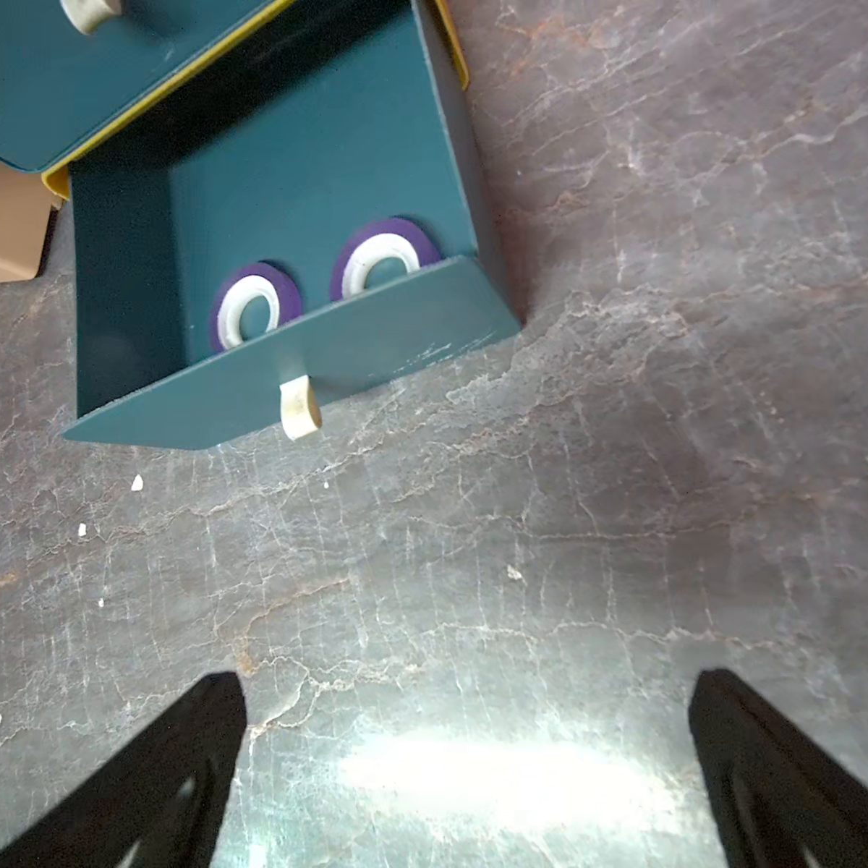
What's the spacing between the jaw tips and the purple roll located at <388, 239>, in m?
About 0.185 metres from the purple roll located at <388, 239>.
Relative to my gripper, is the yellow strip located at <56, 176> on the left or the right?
Left, no doubt.
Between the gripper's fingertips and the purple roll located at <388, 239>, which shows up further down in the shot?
The gripper's fingertips are further down in the shot.
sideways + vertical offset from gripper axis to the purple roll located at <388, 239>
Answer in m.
The alignment correction needed for the purple roll located at <388, 239> in the gripper's own frame is 0.034 metres left and 0.059 metres up.
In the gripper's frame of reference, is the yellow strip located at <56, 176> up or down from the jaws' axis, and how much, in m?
The gripper's vertical error to the yellow strip located at <56, 176>, expressed in its own frame, is 0.084 metres up.
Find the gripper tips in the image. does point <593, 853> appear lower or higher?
In the image, point <593, 853> appears lower than the gripper tips.
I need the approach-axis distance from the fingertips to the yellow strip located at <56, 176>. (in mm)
I'd say 182 millimetres.
